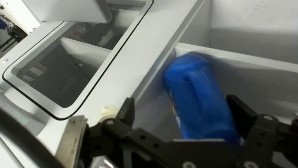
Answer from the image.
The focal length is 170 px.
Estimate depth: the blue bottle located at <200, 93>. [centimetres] 15.1 centimetres
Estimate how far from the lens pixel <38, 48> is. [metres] 0.273 metres
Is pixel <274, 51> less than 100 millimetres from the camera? Nope
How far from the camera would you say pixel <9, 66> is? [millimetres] 251 millimetres
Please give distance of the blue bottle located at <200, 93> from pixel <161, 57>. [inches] 2.5 inches
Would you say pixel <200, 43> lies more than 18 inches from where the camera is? Nope
